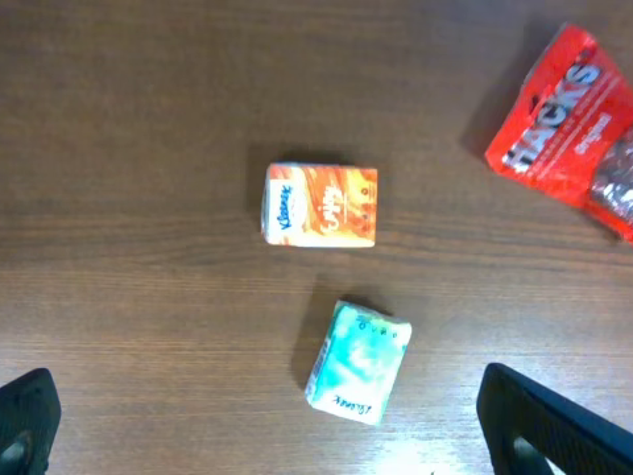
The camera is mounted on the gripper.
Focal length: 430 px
If this image were rotated 180 degrees, which side of the gripper would the teal tissue pack be on, left or right?
Left
Is the statement 'the teal tissue pack is to the right of the gripper, as the camera sees it' false or true?
True
